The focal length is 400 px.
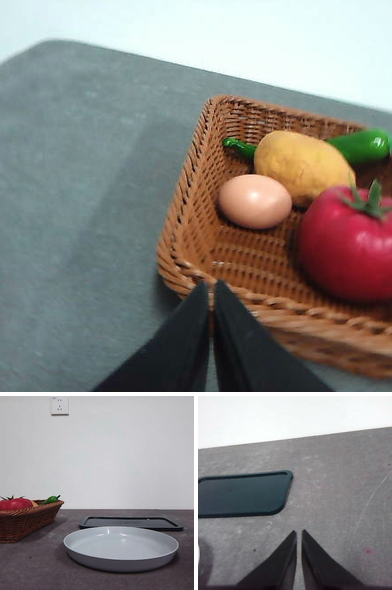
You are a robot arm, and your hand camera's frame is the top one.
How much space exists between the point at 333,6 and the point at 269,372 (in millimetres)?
681

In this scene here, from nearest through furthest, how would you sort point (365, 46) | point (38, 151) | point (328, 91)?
point (38, 151) < point (365, 46) < point (328, 91)

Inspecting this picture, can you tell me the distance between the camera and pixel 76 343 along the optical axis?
0.228 meters

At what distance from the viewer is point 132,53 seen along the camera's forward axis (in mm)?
693

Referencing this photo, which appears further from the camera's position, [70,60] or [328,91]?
[328,91]

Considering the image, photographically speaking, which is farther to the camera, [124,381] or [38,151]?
[38,151]

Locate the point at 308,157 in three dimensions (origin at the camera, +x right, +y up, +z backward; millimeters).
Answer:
(94, 32, -334)

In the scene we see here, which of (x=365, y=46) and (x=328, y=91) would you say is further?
(x=328, y=91)

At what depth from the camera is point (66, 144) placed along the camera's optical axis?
0.401 metres

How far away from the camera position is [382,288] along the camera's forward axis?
250mm

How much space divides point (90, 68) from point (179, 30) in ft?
0.560

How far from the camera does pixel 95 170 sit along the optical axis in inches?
14.76

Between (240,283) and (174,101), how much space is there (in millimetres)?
343

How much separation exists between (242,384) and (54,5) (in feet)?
2.358

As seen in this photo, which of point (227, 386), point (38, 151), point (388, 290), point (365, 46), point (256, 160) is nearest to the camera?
point (227, 386)

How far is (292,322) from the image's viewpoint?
193mm

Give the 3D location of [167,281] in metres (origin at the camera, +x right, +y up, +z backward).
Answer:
(-0.014, -0.043, -0.202)

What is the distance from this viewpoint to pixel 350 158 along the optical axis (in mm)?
386

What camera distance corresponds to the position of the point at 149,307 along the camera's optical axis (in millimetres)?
257

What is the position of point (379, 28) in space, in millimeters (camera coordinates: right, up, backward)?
(296, 271, -647)

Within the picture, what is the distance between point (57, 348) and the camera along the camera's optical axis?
0.733ft

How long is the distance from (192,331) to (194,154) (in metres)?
0.225

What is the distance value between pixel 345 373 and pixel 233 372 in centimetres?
19.4
